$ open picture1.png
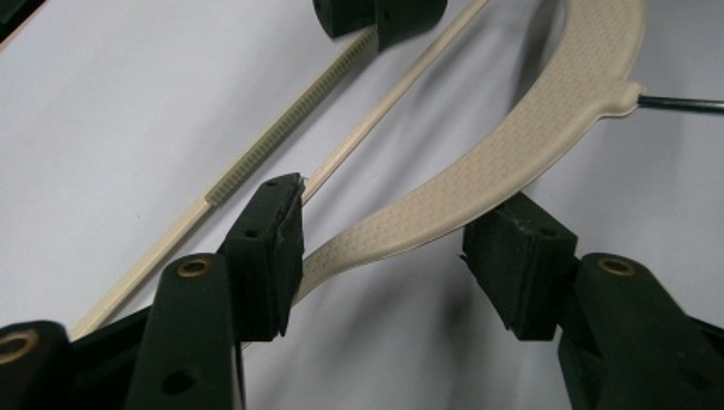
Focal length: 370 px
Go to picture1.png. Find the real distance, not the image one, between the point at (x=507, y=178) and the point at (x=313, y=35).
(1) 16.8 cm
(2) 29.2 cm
(1) 16.8 cm
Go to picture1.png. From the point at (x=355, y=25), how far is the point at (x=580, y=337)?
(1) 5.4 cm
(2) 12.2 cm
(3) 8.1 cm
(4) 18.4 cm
(2) 12.2 cm
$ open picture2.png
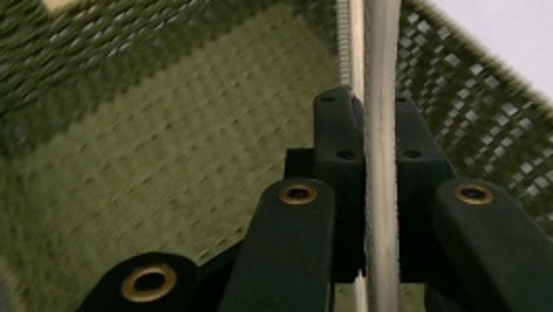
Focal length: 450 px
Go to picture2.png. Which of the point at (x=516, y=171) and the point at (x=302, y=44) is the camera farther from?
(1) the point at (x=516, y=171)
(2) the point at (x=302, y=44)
(2) the point at (x=302, y=44)
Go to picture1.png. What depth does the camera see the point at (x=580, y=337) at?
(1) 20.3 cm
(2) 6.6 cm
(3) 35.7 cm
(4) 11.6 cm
(2) 6.6 cm
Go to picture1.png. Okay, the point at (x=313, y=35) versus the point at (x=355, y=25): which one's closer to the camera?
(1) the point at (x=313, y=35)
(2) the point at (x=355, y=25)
(2) the point at (x=355, y=25)
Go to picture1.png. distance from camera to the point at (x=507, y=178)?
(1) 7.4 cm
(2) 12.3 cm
(1) 7.4 cm
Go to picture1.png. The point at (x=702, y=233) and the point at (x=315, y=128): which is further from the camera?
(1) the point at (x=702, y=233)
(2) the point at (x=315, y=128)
(2) the point at (x=315, y=128)
